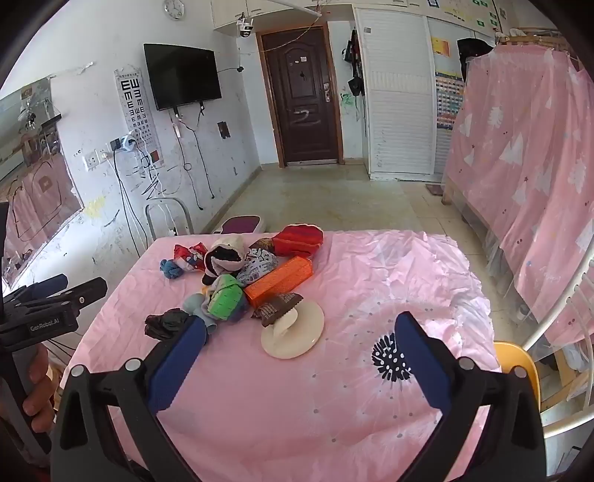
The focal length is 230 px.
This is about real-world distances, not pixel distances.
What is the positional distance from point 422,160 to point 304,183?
137.5 centimetres

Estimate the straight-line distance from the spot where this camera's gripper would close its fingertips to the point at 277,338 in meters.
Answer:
0.11

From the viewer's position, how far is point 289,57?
6.806 feet

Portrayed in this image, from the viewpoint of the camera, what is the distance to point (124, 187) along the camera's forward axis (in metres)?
0.98

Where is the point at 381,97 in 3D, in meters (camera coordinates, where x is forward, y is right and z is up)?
(1.777, 0.838, 1.557)

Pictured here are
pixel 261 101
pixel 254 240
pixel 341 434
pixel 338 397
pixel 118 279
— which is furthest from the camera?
pixel 261 101

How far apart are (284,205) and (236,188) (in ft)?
2.17

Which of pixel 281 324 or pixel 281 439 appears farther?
pixel 281 324

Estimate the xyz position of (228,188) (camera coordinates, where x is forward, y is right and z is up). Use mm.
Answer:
(2213, -711, 664)

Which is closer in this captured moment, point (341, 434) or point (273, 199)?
point (341, 434)

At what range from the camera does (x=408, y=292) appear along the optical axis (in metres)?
0.25

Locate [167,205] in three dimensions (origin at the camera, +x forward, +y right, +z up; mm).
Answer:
(1355, -887, 321)

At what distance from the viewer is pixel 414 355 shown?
0.255ft

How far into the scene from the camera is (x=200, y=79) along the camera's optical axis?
1380mm

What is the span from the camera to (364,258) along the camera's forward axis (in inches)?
11.95

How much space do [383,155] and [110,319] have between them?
2.57m

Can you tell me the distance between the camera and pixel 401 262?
285mm

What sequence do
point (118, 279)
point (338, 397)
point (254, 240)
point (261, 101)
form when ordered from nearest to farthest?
point (338, 397) → point (254, 240) → point (118, 279) → point (261, 101)

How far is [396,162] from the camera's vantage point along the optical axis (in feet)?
7.23

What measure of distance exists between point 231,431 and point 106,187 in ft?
4.22

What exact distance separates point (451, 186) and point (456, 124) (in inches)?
22.41

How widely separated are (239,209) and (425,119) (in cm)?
217.9

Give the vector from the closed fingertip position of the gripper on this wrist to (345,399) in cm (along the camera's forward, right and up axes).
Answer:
(3.4, 4.0, -9.0)

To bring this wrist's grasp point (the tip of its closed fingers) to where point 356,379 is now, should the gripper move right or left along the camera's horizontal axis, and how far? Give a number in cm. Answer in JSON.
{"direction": "right", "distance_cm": 5.1}

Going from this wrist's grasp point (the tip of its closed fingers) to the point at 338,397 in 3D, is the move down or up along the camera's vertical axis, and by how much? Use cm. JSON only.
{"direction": "down", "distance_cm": 8.8}

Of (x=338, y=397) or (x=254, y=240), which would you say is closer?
(x=338, y=397)

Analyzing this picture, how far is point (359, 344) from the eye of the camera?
207 millimetres
